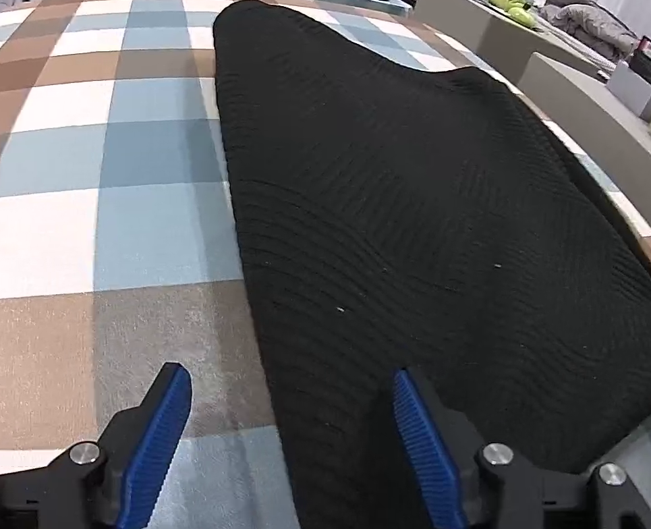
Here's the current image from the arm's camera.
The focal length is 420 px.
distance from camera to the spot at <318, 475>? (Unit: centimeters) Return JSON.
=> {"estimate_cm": 12.2}
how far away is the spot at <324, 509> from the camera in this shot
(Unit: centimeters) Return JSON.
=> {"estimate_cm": 11.7}
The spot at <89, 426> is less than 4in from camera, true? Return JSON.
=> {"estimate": false}
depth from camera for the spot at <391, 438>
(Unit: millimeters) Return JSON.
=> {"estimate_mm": 134}
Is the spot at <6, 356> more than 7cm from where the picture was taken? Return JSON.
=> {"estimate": true}
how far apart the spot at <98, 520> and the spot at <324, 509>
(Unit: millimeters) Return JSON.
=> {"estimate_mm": 79}
